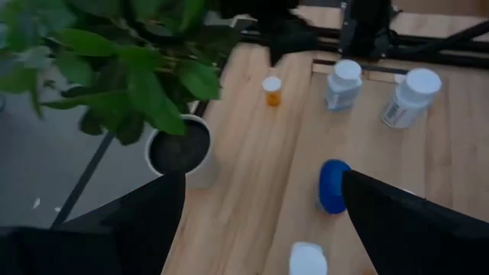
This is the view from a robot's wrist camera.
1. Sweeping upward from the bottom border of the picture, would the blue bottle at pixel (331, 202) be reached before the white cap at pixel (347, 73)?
Yes
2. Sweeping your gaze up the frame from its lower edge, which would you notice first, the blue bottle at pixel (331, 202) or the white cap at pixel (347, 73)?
The blue bottle
